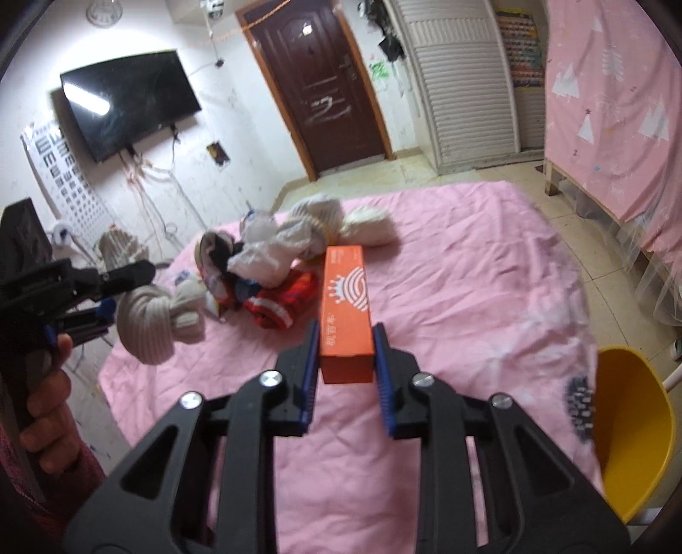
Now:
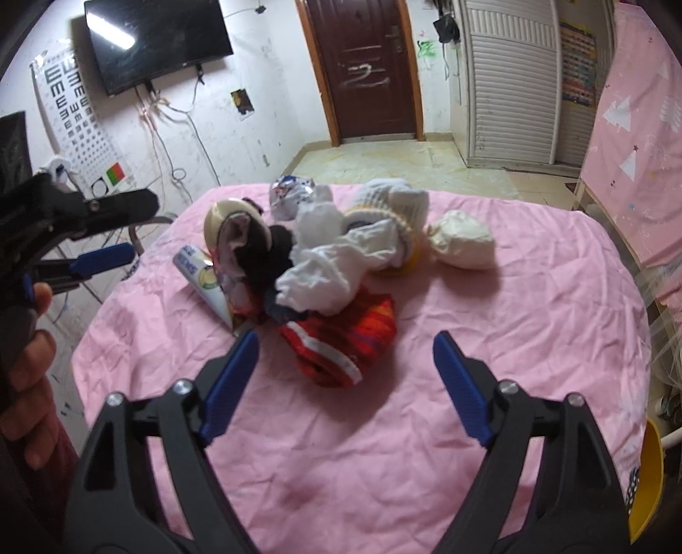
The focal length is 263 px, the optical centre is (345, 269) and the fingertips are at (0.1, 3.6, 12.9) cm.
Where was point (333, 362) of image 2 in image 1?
[269, 309]
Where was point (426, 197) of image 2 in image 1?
[337, 202]
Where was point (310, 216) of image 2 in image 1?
[252, 229]
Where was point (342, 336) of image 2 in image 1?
[277, 295]
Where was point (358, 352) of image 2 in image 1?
[285, 302]
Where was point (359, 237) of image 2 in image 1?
[284, 236]
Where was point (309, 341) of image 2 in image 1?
[256, 301]
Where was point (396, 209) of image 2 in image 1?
[314, 214]
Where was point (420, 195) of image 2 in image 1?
[330, 201]
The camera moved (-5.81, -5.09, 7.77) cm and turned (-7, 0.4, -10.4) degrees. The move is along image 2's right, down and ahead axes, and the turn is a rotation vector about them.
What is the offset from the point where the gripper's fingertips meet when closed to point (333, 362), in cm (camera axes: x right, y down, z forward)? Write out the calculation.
Match in image 1: (269, 309)
Lens distortion: small
With the camera's turn undone = (269, 309) rotated by (7, -0.4, 10.4) degrees = (265, 262)
Shift in y = 262 − 362 = -100 px
Pixels from centre = 262 − 269 = -7 px
Depth = (focal length × move down − pixels from centre × move ahead) / shift = (263 × (-5.09) − (-7) × 7.77) / (-100) = (-1338.67 − (-54.39)) / (-100) = -1284.28 / (-100) = 12.8 cm
Right of the camera ≈ -0.6 cm
Down from the camera ≈ 4.8 cm
Offset = (right, down, depth) − fingertips = (-0.6, 4.8, 12.8) − (0.1, 3.6, 12.9) = (-0.7, 1.2, -0.1) cm
If I closed now, would that point be between the fingertips? maybe
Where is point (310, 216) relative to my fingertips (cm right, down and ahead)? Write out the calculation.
Match in image 1: (252, 229)
Lens distortion: too large to triangulate
Estimated depth ≈ 14.5 cm
Right of the camera = (x − centre x) × depth / focal length = (310 − 345) × 14.5 / 263 = -1.9 cm
Down from the camera = (y − centre y) × depth / focal length = (216 − 269) × 14.5 / 263 = -2.9 cm
Offset = (right, down, depth) − fingertips = (-1.9, -2.9, 14.5) − (0.1, 3.6, 12.9) = (-2.0, -6.5, 1.6) cm
If I closed now, would that point be between the fingertips? no
